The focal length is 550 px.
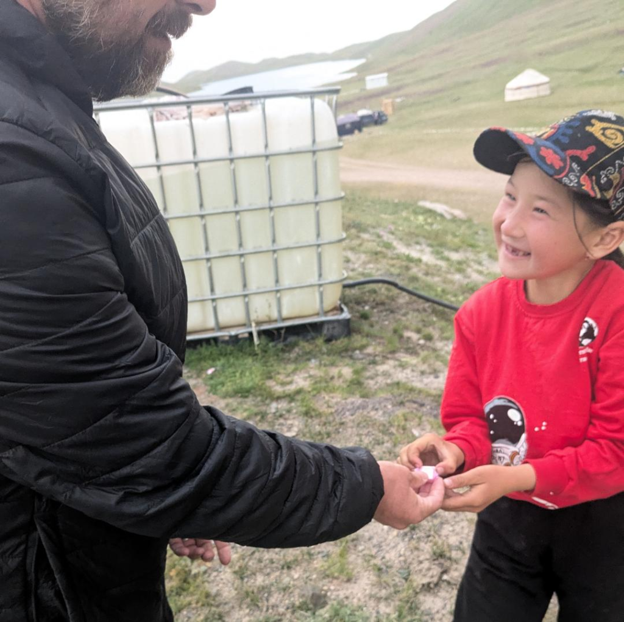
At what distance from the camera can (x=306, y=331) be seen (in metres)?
3.56

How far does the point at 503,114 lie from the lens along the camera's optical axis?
4.00 meters

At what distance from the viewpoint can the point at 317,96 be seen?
9.99ft

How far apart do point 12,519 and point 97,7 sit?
755 millimetres

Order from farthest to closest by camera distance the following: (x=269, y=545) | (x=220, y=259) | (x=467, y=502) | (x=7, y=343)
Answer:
(x=220, y=259) → (x=467, y=502) → (x=269, y=545) → (x=7, y=343)

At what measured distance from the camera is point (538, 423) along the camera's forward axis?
3.69 feet

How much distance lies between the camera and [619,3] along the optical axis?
318 centimetres

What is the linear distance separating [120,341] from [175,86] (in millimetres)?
3967

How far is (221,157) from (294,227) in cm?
57

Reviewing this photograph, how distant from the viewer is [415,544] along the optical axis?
201 cm

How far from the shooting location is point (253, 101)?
10.0ft

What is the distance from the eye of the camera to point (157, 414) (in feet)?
2.42

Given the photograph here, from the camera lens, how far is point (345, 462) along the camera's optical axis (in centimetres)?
99

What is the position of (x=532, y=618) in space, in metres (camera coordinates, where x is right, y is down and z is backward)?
(0.47, 0.65, -1.18)

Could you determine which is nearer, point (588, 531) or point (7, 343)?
point (7, 343)

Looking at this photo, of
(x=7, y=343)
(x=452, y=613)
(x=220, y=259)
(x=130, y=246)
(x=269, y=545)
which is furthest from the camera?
(x=220, y=259)

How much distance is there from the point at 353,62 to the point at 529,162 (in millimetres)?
4762

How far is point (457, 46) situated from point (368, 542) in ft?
14.3

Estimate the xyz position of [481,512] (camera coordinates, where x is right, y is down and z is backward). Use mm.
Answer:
(390, 466, -1276)

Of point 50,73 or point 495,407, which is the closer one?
point 50,73

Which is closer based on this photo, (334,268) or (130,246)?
(130,246)

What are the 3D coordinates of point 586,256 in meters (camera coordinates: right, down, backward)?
(0.53, -0.11, -1.07)

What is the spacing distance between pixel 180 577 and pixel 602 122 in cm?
184
